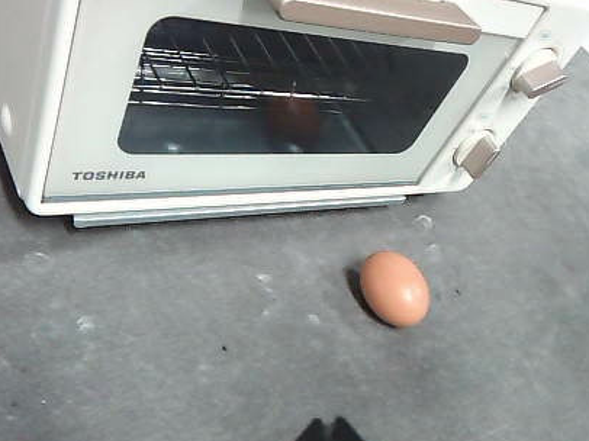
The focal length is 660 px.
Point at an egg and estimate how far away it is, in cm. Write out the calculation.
Location: (395, 287)
Edge pixels: (377, 252), (413, 325)
Span in pixels = √((413 - 377)² + (325 - 252)²) = 81 px
True span ≈ 5.9 cm
Distance = focal length · true span / span in pixels = 660 · 5.9 / 81 = 48.1 cm
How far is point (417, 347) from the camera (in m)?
0.475
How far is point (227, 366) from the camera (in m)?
0.394
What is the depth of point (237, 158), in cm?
41.6
